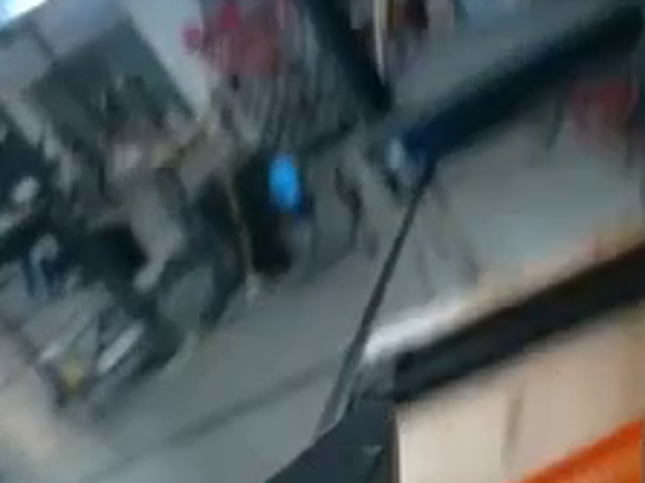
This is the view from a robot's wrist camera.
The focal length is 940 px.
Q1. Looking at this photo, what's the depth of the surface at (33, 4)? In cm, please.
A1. 413.4

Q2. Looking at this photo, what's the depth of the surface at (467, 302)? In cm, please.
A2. 83.3

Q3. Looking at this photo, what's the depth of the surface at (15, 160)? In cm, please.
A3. 428.8

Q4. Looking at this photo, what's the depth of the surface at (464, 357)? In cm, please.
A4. 74.9

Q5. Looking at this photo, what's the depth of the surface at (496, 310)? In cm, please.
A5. 78.6

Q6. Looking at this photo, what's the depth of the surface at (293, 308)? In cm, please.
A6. 378.7

